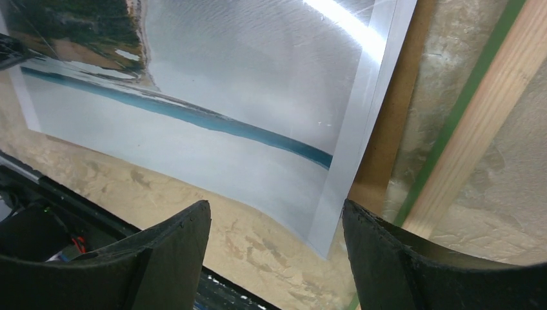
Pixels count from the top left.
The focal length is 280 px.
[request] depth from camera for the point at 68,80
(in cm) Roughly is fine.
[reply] 22 cm
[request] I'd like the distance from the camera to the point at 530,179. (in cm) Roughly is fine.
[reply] 13 cm
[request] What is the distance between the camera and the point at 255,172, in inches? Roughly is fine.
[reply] 8 in
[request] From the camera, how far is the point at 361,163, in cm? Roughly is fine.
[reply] 16 cm
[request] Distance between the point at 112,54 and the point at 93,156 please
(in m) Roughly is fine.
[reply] 0.11 m
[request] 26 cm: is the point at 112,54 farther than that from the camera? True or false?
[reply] false
